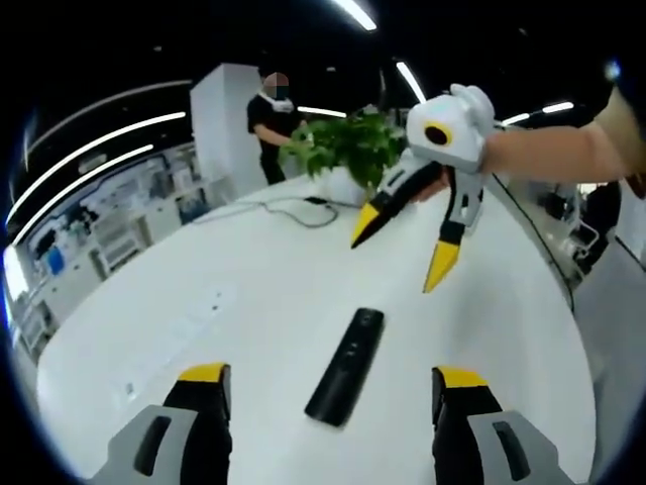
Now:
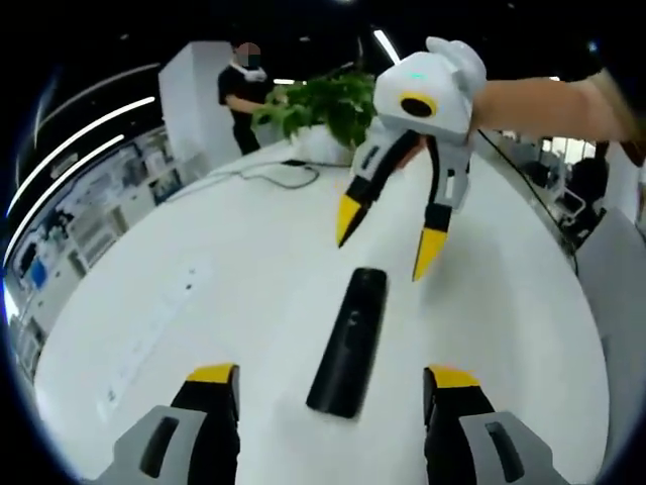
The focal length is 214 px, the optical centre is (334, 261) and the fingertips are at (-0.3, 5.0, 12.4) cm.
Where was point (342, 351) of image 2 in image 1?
[340, 374]
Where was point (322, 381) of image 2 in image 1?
[320, 395]
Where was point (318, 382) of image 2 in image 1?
[317, 395]
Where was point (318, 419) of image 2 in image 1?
[313, 427]
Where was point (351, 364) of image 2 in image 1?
[346, 384]
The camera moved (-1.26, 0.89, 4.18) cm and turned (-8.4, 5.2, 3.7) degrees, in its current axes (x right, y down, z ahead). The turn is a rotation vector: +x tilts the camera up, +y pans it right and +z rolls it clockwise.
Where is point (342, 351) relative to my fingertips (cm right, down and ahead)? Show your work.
Match in image 1: (340, 374)
Lens distortion: small
Without the rotation = (340, 374) rotated by (8.4, -5.2, -3.7) degrees = (327, 337)
Parallax in x = 327 - 342 = -15 px
Pixels from centre = 327 - 334 = -7 px
Depth = (focal length * move right - pixels from centre * move ahead) / parallax = (214 * (-1.26) - (-7) * 4.18) / (-15) = (-269.64 - (-29.26)) / (-15) = -240.38 / (-15) = 16.0 cm
Right of the camera: about 0.7 cm
Down from the camera: about 7.2 cm
From the fingertips = (right, down, depth) - fingertips = (0.7, 7.2, 16.0) - (-0.3, 5.0, 12.4) = (1.0, 2.2, 3.6) cm
If I closed now, would that point be between the fingertips? no
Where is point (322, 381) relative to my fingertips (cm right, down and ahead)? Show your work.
Match in image 1: (320, 395)
Lens distortion: too large to triangulate
Estimated depth: about 14.4 cm
Right of the camera: about -0.9 cm
Down from the camera: about 9.1 cm
From the fingertips = (right, down, depth) - fingertips = (-0.9, 9.1, 14.4) - (-0.3, 5.0, 12.4) = (-0.6, 4.1, 2.0) cm
If I closed now, would that point be between the fingertips? no
